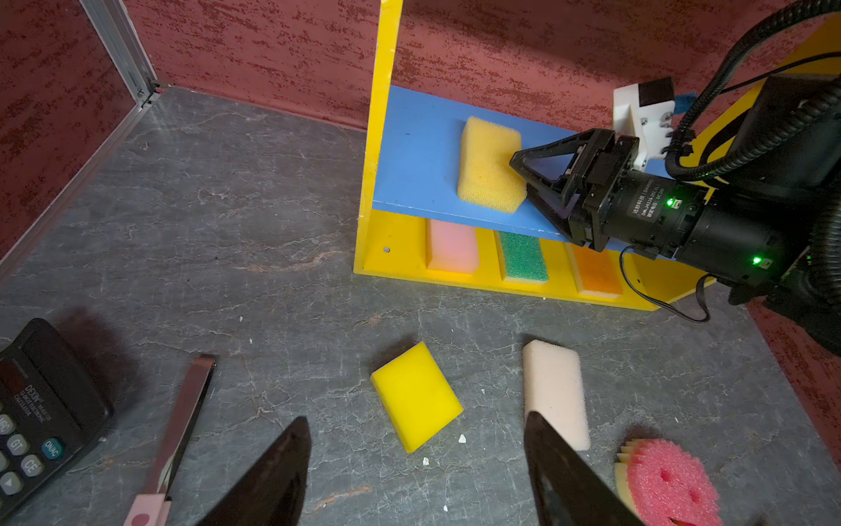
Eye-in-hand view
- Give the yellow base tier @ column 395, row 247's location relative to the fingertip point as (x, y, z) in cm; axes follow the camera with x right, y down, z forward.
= (-3.1, -7.0, 34.3)
